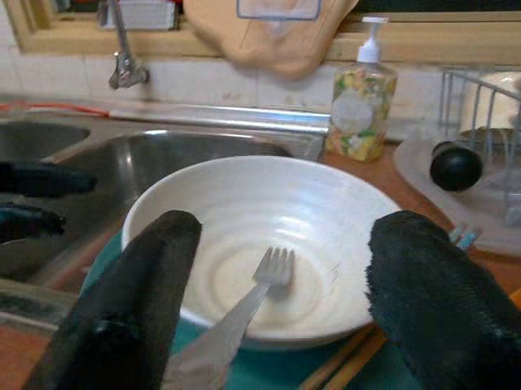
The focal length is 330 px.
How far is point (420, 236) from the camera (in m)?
0.080
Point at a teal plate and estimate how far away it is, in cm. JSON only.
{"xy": [256, 370], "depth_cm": 17.4}
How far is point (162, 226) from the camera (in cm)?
8.7
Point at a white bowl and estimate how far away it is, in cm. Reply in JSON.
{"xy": [254, 203], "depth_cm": 25.9}
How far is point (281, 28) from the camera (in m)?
0.517
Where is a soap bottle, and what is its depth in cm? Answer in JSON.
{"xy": [364, 88], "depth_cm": 42.4}
